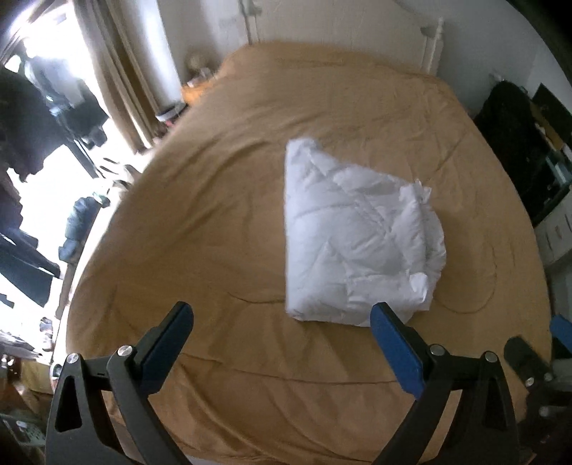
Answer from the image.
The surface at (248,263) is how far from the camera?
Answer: ~442 millimeters.
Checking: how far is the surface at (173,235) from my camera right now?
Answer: ~478 millimeters.
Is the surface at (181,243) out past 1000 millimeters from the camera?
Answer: No.
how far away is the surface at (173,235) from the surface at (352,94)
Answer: ~900 millimeters.
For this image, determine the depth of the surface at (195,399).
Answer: ~305 millimeters.
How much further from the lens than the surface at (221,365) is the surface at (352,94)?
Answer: ~438 millimeters.
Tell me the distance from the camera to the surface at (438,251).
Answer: ~333 millimeters.
